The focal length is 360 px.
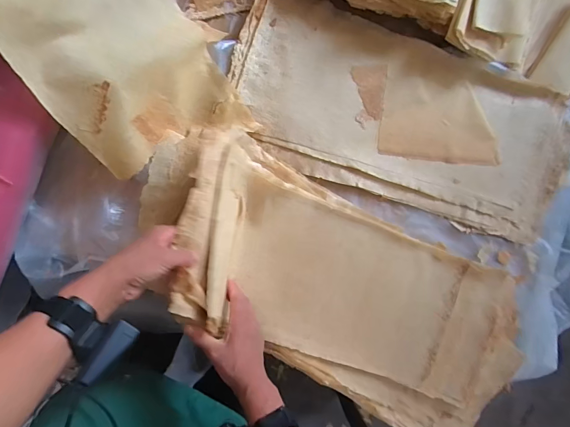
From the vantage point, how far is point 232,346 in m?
0.494

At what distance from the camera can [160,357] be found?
2.968 feet

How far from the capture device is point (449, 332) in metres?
0.707

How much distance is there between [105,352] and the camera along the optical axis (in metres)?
0.379

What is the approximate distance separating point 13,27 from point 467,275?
816 millimetres

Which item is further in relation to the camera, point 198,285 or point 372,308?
point 372,308

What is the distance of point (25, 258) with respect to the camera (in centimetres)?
58.4

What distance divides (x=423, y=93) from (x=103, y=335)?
66.6cm

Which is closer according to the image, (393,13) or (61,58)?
(61,58)

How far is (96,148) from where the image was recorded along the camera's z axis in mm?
535

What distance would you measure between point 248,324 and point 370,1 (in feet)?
1.905

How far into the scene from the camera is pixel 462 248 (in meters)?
0.756

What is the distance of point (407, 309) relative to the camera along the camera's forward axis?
2.313 feet

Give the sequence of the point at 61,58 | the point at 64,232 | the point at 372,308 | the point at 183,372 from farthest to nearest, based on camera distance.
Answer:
1. the point at 183,372
2. the point at 372,308
3. the point at 64,232
4. the point at 61,58

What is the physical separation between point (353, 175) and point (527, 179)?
373 mm

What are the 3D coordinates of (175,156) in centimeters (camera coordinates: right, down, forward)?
(-18.3, -9.5, 59.2)

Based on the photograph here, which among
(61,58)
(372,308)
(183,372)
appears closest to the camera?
(61,58)

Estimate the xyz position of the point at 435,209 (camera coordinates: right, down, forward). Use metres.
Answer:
(0.307, -0.009, 0.736)

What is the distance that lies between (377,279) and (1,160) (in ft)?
2.079

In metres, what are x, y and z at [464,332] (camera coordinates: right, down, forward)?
(0.346, 0.228, 0.708)

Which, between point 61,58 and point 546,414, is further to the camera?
point 546,414

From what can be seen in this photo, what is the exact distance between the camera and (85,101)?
1.632 feet

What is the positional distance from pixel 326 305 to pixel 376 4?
551 mm
